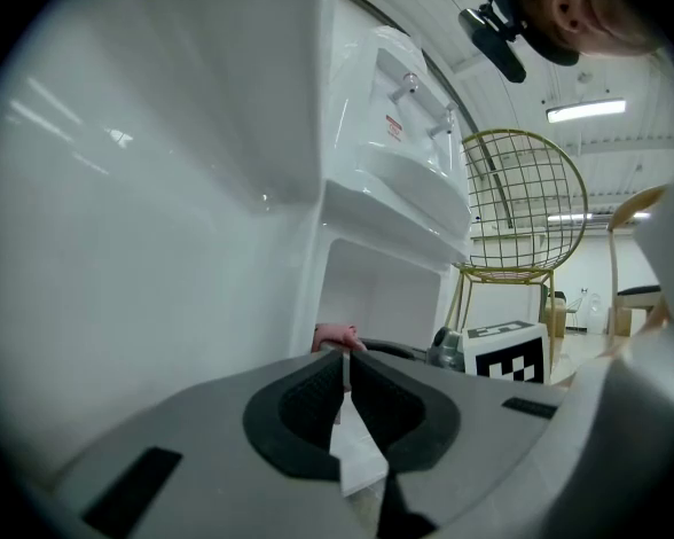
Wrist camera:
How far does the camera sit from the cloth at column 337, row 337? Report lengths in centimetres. ~16.3 centimetres.
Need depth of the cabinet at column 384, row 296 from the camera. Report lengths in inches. ~15.0 inches.
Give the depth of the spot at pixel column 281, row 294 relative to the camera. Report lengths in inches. ~4.4 inches.
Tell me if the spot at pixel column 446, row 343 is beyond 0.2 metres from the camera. No.
